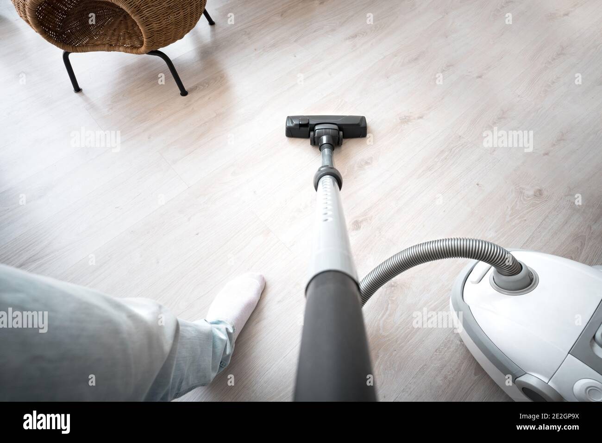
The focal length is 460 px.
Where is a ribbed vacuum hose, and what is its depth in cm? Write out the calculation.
Pixel: (437, 254)
Endpoints: (361, 279), (505, 249)
Span in the image = sqrt((505 - 361)**2 + (279 - 249)**2) = 147 px
Physical span ~ 29.7 cm
Distance = focal length * physical span / span in the image = 460 * 29.7 / 147 = 92.9 cm
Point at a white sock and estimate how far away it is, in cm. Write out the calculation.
Pixel: (237, 300)
Endpoints: (222, 319), (260, 274)
Span in the image = sqrt((260 - 222)**2 + (319 - 274)**2) = 59 px
Physical span ~ 15.5 cm
Distance = focal length * physical span / span in the image = 460 * 15.5 / 59 = 120.8 cm
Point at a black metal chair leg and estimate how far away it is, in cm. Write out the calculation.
Pixel: (171, 70)
Endpoints: (156, 50), (187, 94)
Span in the image = sqrt((187 - 156)**2 + (94 - 50)**2) = 54 px
Physical span ~ 18.6 cm
Distance = focal length * physical span / span in the image = 460 * 18.6 / 54 = 158.4 cm
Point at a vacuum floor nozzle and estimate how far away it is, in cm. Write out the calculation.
Pixel: (339, 120)
Endpoints: (286, 124), (367, 125)
Span in the image = sqrt((367 - 286)**2 + (125 - 124)**2) = 81 px
Physical span ~ 25.7 cm
Distance = focal length * physical span / span in the image = 460 * 25.7 / 81 = 146.0 cm
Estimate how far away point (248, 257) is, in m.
1.306
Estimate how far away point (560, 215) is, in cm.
130.8
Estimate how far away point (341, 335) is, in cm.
51.5
